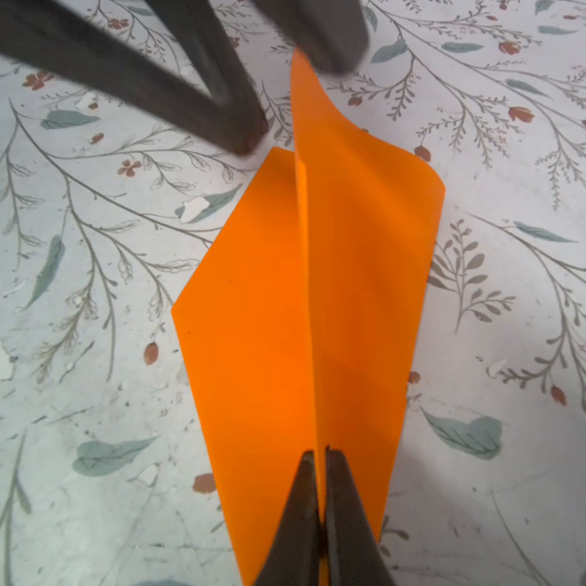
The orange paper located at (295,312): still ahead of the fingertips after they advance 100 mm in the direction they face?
No.
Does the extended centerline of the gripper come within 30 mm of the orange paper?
Yes.
